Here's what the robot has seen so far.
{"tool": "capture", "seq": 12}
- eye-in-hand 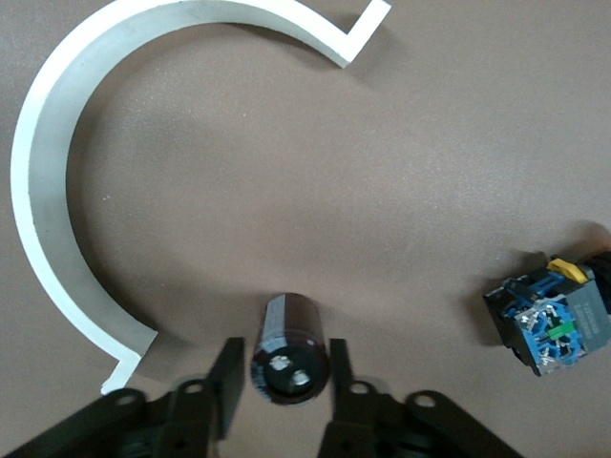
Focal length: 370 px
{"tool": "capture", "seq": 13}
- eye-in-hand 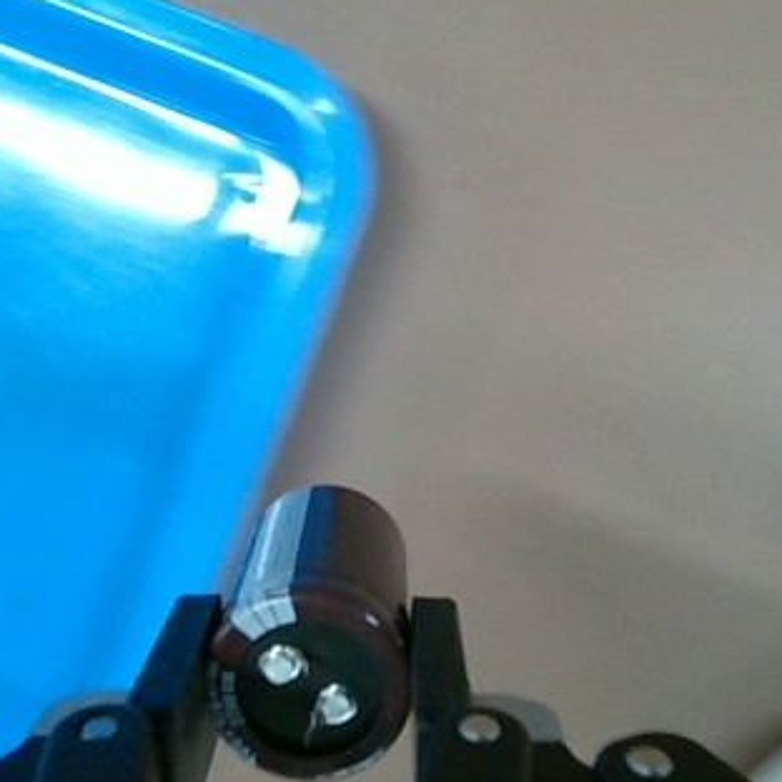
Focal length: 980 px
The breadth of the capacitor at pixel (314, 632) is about 2.7 centimetres.
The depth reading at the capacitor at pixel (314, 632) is 13.5 centimetres.
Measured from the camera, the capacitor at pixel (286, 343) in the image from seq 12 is 13.3 centimetres away.
